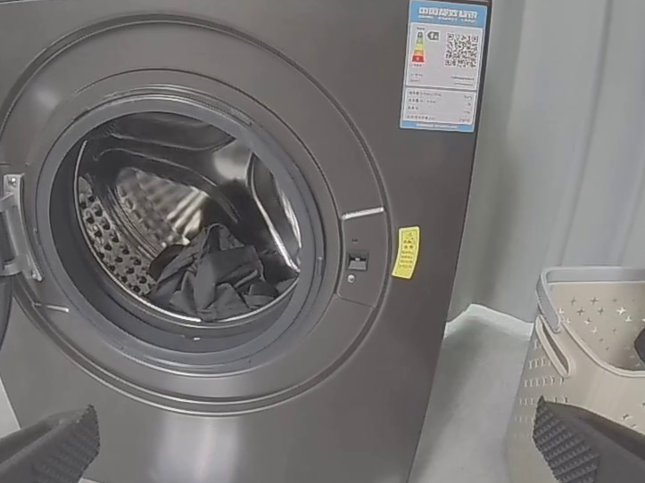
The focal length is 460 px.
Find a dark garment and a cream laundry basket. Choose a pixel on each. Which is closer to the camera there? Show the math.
Dark garment: pixel (214, 278), depth ≈ 58.4 cm
Cream laundry basket: pixel (583, 359), depth ≈ 49.0 cm
Comparison: 49.0 < 58.4
Answer: cream laundry basket
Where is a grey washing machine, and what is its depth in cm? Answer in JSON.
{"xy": [178, 192], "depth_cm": 75.5}
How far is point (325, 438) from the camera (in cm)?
53.3
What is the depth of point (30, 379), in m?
0.558
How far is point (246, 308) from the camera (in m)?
0.593
